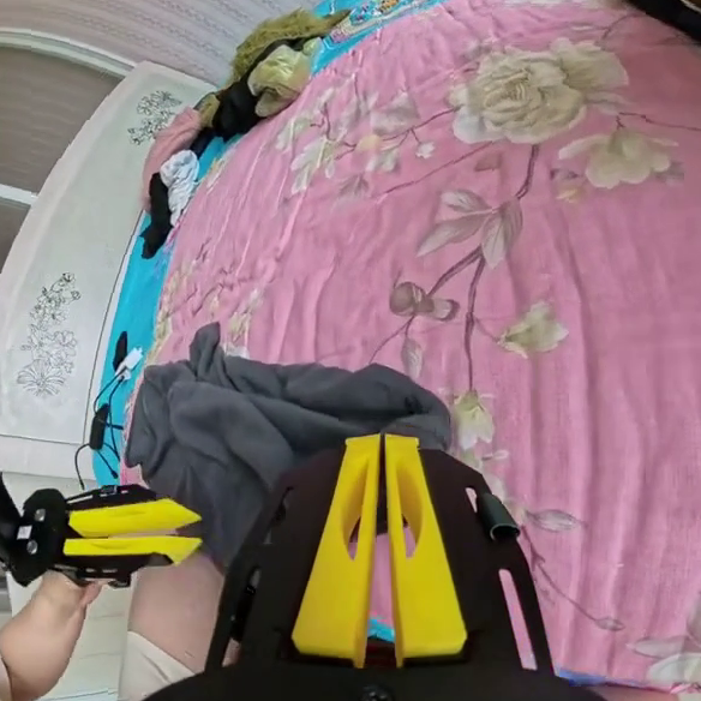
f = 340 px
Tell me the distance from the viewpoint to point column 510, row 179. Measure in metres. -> 0.192
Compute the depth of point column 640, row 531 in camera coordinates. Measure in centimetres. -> 9.0
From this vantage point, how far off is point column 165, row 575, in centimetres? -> 36.8
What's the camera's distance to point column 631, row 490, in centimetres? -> 9.9
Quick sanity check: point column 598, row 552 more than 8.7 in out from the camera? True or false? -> false
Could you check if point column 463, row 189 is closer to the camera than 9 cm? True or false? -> false
